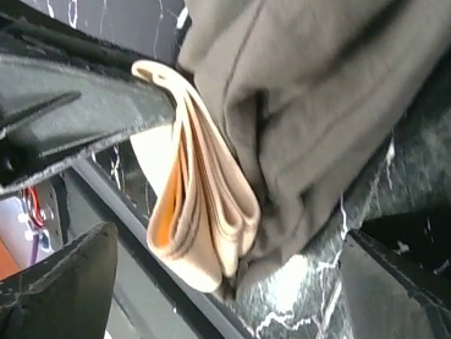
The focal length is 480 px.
how much to nudge the hand left or right for the cloth at (205, 214)
=> 0.7 centimetres left
